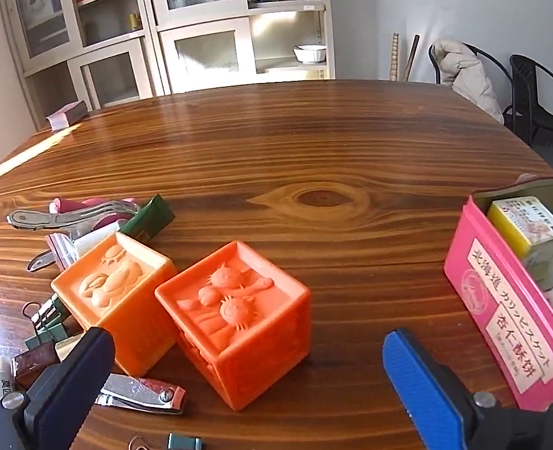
- In terms of distance to the camera, which is greater: the surface at (308, 50) or the surface at (107, 397)?
[A] the surface at (107, 397) [B] the surface at (308, 50)
- [B]
- How distant is the surface at (42, 184) from the surface at (14, 92)?
[A] 0.639 m [B] 1.551 m [C] 0.996 m [D] 0.410 m
- [B]
- Depth reading at the surface at (42, 184)?
[A] 0.375 m [B] 0.135 m [C] 0.225 m [D] 0.625 m
- [A]
- How much distance lies between the surface at (296, 89) and the surface at (318, 424), point to point?
[A] 0.570 m [B] 0.266 m [C] 0.124 m
- [A]
- Estimate how far from the lens the surface at (256, 103) is.
[A] 0.900 m [B] 0.528 m [C] 0.310 m
- [B]
- Guess how far the surface at (14, 92) is from the lens.
[A] 1.247 m [B] 0.595 m
- [A]
